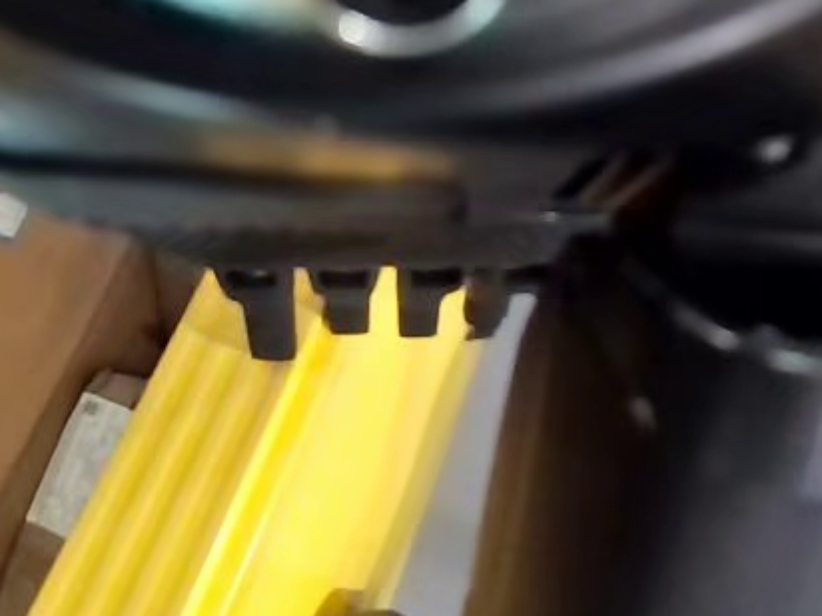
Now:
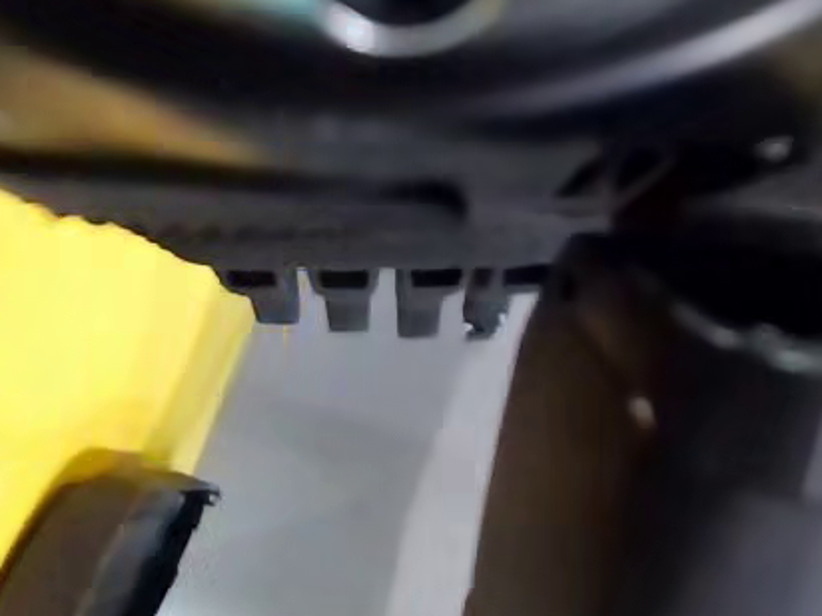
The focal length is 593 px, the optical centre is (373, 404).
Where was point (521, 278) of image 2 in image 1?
on the gripper
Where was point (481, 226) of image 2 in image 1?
on the gripper
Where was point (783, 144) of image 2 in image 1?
on the gripper
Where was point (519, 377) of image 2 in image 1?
on the gripper
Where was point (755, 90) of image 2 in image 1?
on the gripper
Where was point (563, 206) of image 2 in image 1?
on the gripper
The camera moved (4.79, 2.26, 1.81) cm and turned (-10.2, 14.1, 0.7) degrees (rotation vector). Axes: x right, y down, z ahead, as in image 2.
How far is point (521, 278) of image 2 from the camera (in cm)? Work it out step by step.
Match in image 1: it moves with the camera, so can't triangulate
Depth by eye ≈ 8.4 cm
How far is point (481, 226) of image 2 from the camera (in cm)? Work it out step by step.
Match in image 1: it moves with the camera, so can't triangulate
Depth by eye ≈ 6.0 cm
